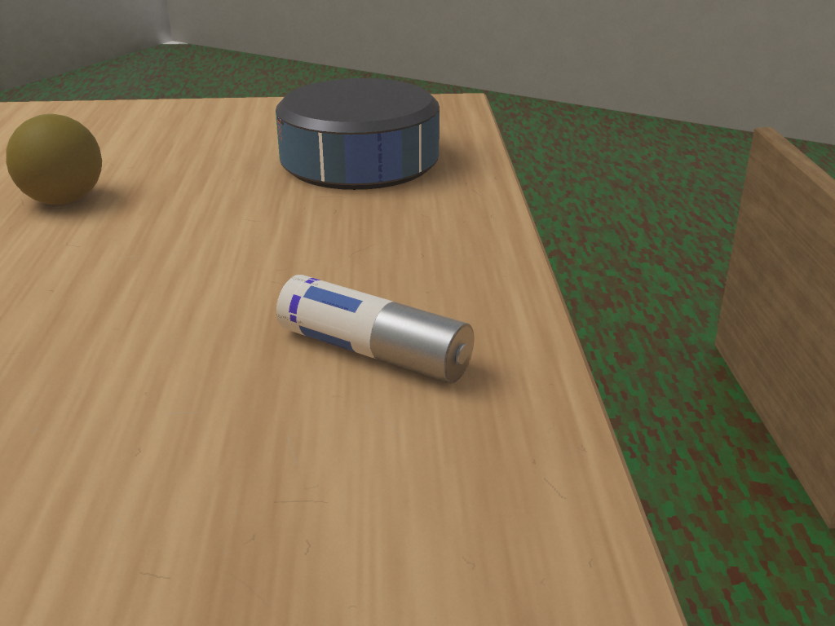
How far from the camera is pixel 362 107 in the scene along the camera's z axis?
0.46 meters

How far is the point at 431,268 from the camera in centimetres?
38.3

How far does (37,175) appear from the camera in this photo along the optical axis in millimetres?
419

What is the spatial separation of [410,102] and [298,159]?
0.07m

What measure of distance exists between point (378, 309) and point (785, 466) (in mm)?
1613

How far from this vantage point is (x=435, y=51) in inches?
155.15

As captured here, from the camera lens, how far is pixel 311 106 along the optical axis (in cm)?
46.4

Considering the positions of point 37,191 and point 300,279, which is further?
point 37,191

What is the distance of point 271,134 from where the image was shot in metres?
0.53

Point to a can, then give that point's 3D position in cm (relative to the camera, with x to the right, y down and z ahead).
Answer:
[358, 133], at (-2.8, -8.7, 44.0)

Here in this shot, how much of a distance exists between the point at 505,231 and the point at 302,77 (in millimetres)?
3844

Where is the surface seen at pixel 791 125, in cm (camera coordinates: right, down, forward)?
(136.0, -68.1, 332.7)

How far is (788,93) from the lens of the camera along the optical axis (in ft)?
10.78

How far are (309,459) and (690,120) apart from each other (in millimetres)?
3497

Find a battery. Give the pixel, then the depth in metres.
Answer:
[377,328], 0.309 metres

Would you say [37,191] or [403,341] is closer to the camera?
[403,341]

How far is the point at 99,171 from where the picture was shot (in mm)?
439

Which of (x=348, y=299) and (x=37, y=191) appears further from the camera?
(x=37, y=191)

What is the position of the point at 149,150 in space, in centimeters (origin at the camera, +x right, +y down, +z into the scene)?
(-15.0, -9.1, 51.1)
